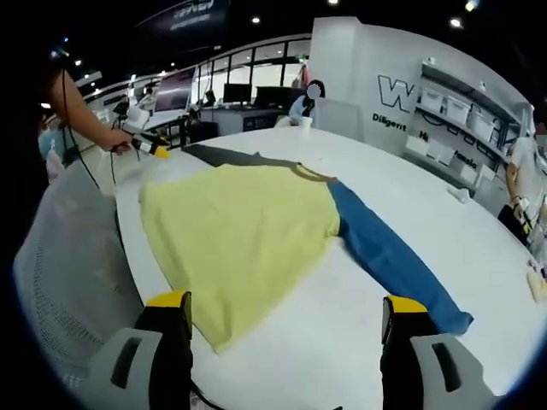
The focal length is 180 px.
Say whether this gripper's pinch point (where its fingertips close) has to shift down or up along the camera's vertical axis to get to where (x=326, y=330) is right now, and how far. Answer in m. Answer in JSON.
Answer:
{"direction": "down", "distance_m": 0.073}

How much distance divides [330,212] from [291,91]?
2662 millimetres

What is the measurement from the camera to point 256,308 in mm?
176

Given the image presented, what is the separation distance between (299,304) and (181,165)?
499 mm

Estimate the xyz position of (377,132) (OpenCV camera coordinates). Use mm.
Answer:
(1363, -1177, 2197)

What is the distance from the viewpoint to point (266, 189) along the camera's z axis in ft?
1.26

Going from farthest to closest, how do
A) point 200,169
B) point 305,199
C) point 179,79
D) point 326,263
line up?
point 179,79 → point 200,169 → point 305,199 → point 326,263

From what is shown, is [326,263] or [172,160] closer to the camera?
[326,263]

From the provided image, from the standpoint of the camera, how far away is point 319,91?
5.661 ft

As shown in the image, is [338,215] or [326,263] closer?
[326,263]

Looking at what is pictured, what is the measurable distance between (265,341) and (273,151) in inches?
22.55

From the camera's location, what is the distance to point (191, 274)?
19.6cm

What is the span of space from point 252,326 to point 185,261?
0.12 meters

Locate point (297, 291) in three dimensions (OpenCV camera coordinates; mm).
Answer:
(17, 94, 203)

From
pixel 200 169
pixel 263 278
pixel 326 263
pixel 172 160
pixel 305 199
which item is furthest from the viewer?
pixel 172 160

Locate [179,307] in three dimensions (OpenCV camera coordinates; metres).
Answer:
(-0.059, 0.052, 0.079)

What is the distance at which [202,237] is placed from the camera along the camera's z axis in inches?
9.84

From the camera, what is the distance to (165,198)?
1.025ft

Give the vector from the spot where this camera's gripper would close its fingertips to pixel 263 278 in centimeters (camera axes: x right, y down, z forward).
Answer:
(-3.6, 2.4, 8.2)

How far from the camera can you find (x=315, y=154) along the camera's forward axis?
63.3 cm

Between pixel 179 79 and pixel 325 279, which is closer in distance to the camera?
pixel 325 279

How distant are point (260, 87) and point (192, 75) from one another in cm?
346.0

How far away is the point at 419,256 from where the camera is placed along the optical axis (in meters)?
0.26

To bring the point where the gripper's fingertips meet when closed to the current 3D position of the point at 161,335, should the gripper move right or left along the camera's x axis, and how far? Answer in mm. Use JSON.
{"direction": "left", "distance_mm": 67}

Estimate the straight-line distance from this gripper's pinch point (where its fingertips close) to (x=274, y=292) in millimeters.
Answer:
81

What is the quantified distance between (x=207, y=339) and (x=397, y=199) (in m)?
0.51

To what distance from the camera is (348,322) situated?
17.1 centimetres
